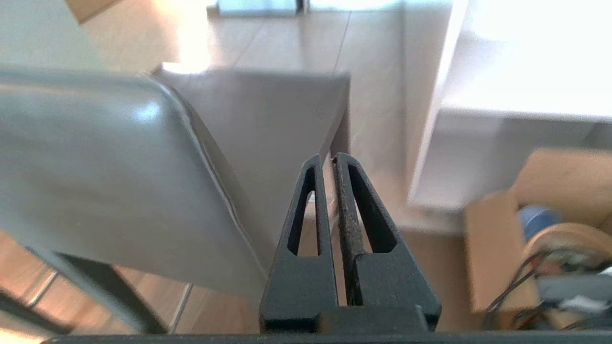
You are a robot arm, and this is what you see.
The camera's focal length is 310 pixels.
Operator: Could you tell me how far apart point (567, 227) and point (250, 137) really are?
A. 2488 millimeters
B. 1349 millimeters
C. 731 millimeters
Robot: C
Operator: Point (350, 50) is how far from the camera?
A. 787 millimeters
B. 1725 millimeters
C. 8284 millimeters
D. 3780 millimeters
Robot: B
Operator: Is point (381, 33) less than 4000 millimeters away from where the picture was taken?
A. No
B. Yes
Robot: B
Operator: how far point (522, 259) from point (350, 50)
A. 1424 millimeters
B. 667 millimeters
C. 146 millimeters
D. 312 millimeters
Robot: A
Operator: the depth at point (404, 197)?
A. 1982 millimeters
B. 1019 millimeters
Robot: B
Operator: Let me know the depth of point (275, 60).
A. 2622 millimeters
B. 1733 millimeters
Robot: B
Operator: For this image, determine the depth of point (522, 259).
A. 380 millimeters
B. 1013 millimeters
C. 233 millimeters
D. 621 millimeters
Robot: D
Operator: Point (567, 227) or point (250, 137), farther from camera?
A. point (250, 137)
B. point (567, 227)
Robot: B
